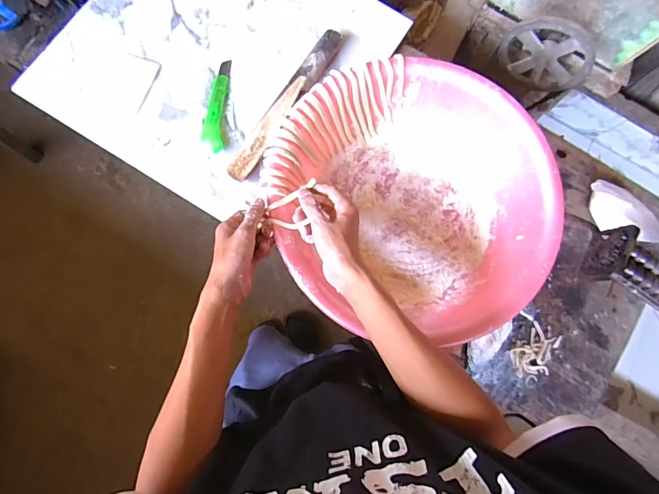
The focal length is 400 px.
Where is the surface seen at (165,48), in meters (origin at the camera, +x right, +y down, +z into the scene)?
(-0.286, -0.347, 0.703)

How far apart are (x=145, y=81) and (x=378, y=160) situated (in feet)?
1.38

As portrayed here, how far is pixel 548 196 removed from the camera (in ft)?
1.93

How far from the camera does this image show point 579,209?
2.333 feet

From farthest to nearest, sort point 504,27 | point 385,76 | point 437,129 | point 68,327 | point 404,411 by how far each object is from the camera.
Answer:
point 68,327
point 504,27
point 437,129
point 385,76
point 404,411

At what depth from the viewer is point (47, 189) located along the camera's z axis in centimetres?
149.8

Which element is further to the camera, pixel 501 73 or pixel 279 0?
pixel 501 73

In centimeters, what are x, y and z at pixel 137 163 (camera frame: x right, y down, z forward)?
(-31.5, -13.6, 66.3)

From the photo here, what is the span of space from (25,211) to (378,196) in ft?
4.78

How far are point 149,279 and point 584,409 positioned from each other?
137.0 cm

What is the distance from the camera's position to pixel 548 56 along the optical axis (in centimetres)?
90.5

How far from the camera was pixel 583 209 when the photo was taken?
71.1 cm

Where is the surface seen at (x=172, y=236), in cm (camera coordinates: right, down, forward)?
(-58.5, -4.0, 150.6)

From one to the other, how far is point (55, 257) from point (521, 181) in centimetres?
157.2

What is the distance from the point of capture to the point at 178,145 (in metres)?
0.68

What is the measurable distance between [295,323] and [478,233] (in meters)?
0.87

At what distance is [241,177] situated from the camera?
2.134ft

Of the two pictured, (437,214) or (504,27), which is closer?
(437,214)

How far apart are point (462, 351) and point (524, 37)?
73.2 cm

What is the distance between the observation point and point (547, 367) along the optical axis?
0.66m

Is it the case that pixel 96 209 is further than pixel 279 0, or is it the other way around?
pixel 96 209

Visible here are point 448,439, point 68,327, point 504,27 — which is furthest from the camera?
point 68,327

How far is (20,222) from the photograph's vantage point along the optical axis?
1493 millimetres
